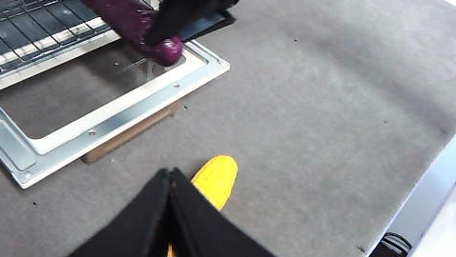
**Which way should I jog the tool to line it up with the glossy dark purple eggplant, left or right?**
left

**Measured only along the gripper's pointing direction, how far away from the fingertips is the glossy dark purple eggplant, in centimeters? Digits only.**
34.3

